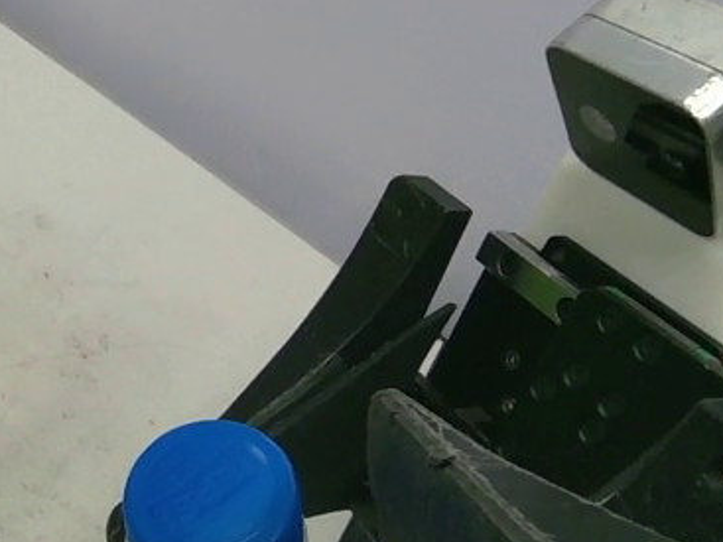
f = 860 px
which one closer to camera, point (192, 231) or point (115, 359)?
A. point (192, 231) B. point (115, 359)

B.

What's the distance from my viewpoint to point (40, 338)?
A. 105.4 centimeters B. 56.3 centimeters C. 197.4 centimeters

B.

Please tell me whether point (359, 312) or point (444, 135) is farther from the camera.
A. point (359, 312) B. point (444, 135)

B.

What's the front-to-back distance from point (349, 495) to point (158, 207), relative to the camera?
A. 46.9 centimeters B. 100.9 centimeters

A.

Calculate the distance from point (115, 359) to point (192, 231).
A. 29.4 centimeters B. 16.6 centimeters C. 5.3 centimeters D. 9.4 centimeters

B.

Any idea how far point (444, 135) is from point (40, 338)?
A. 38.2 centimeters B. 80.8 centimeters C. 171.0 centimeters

A.

